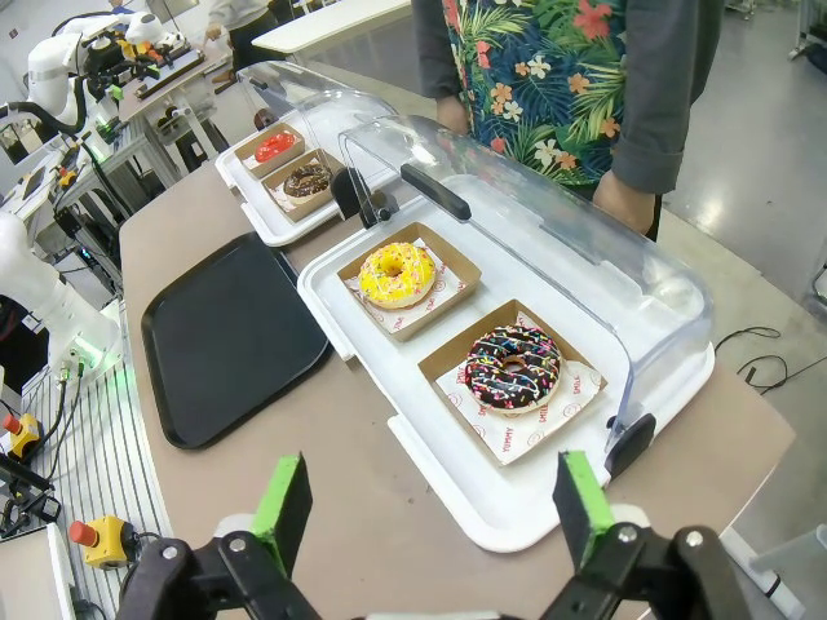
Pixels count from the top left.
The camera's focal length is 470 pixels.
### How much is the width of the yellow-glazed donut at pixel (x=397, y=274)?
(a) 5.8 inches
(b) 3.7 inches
(b)

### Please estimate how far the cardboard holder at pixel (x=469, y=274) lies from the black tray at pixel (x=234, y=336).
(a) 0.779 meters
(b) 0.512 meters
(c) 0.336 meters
(c)

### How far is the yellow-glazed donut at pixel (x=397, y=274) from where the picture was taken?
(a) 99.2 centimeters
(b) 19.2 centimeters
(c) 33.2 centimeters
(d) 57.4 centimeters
(d)

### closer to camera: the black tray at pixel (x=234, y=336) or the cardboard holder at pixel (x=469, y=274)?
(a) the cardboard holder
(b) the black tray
(a)

